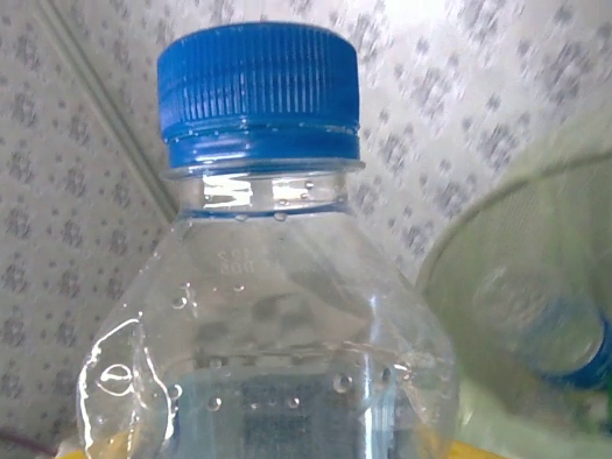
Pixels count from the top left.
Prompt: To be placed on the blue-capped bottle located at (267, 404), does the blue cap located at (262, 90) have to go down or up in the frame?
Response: Down

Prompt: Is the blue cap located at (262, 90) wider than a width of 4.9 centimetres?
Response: Nope

